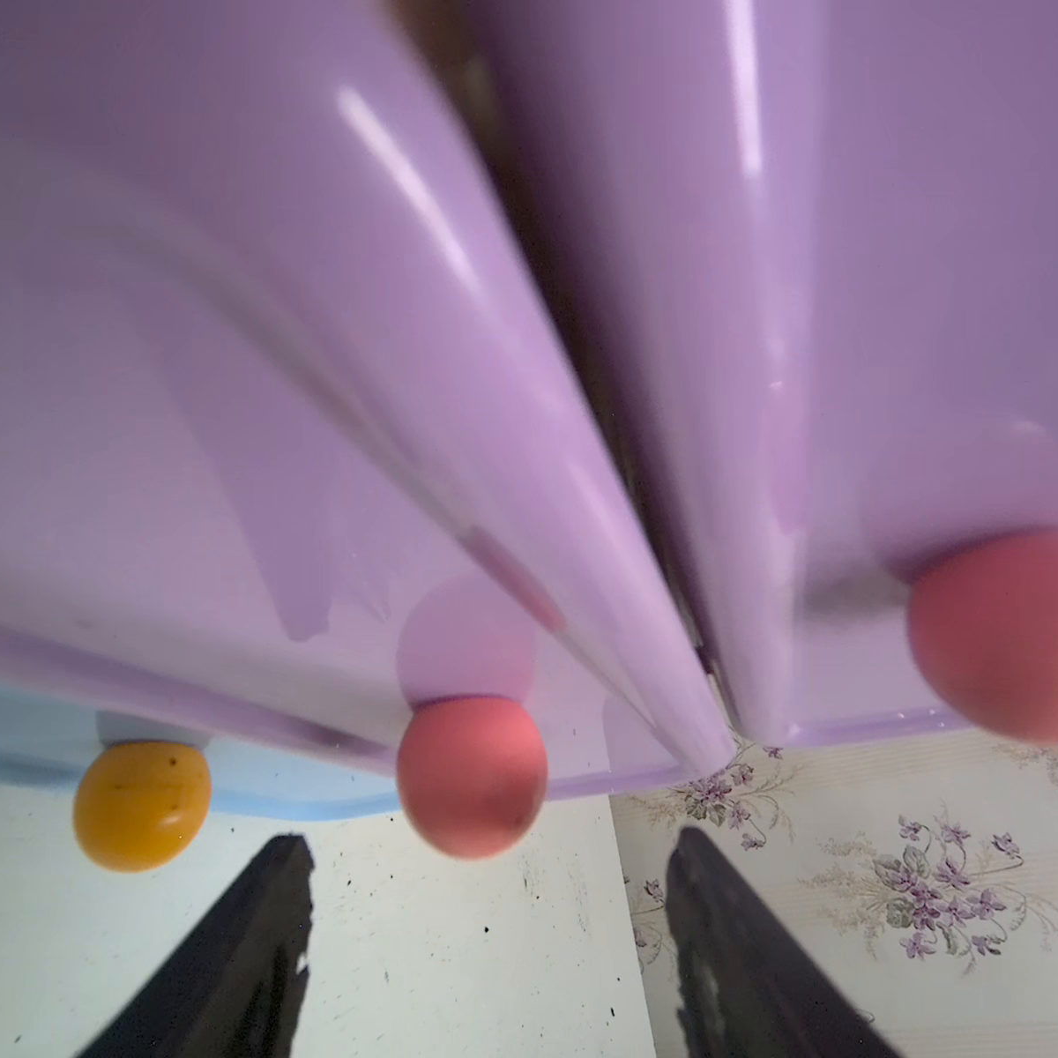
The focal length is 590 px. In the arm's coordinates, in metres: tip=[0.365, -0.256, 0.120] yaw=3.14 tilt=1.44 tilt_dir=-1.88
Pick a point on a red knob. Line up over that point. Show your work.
Red knob: pixel (1040, 626)
Spot straight below the gripper: (13, 930)
Error right in the picture: about -0.023 m (measured in the arm's xy plane; from this camera angle, the point appears right of the landing spot)
Error up in the picture: about 0.006 m
Picture right, in the arm's axes = (cos(yaw), sin(yaw)) = (cos(3.14), sin(3.14)) = (-1.000, 0.002)
Picture up, in the arm's axes = (-sin(yaw), cos(yaw)) = (-0.002, -1.000)
Move = error right * picture right + error up * picture up = -0.023 * (-1.000, 0.002) + 0.006 * (-0.002, -1.000) = (0.023, -0.006) m
Goal = tip + move = (0.365, -0.256) + (0.023, -0.006) = (0.388, -0.262) m
Distance to move = sqrt(0.023^2 + (-0.006)^2) = 0.024 m
Lined up before moving (within 0.02 m)? 0.024 >= 0.02, so no
